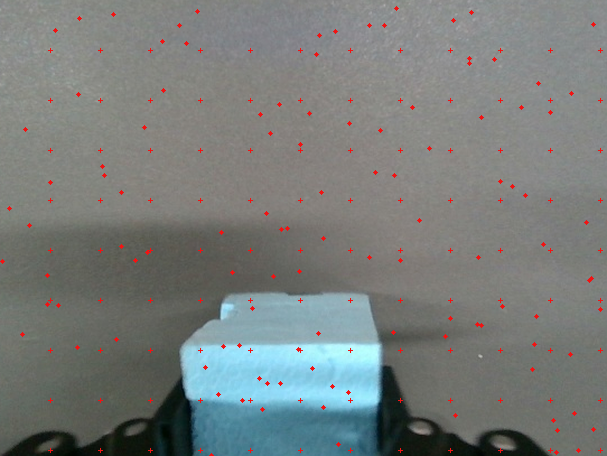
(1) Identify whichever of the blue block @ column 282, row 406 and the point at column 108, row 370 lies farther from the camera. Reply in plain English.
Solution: The point at column 108, row 370 is the farther one.
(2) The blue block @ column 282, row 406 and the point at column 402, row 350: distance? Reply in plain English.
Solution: approx 0.081 m
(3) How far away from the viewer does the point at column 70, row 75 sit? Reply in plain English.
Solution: About 0.169 m from the camera.
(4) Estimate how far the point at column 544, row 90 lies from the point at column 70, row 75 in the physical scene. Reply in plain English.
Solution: Roughly 0.186 m in a straight line.
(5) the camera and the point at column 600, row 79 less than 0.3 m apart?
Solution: Yes
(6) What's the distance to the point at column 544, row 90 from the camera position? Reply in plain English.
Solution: Estimated at 0.170 m.
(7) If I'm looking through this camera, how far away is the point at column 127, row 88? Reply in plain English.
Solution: 0.170 m from the camera.
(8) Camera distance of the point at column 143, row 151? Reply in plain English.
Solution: That's 0.175 m.
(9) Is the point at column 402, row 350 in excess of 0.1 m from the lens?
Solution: Yes
